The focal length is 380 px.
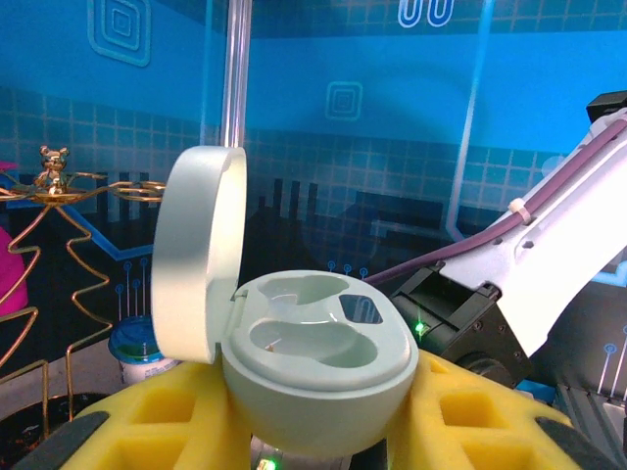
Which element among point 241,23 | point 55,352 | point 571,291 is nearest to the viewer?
point 571,291

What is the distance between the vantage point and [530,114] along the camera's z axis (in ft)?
2.13

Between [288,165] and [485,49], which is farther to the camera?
[288,165]

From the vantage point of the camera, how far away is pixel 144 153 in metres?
0.69

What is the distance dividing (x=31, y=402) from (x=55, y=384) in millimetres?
42

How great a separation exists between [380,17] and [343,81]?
5.29 inches

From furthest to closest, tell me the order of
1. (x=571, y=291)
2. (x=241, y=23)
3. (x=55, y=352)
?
(x=241, y=23) > (x=55, y=352) > (x=571, y=291)

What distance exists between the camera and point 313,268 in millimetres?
856

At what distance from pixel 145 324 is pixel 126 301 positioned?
24.1 cm

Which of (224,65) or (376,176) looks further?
(224,65)

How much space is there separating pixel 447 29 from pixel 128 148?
1.975 ft

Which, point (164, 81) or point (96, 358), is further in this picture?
point (164, 81)

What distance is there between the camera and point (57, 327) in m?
0.59

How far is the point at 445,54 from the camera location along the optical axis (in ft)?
2.25

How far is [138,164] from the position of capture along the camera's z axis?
682 millimetres

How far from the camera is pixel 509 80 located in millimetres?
652

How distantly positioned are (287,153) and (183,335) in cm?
80.1

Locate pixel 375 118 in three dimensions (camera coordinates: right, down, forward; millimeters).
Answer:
(124, -229, 756)

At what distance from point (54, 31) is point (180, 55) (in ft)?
0.78

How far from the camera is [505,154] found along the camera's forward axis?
2.208 ft

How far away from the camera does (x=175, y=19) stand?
0.70 meters

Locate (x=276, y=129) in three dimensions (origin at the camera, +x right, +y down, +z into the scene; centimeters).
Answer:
(-8.1, -23.2, 84.6)

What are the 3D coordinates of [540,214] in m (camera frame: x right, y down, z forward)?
(0.139, -0.012, 0.232)
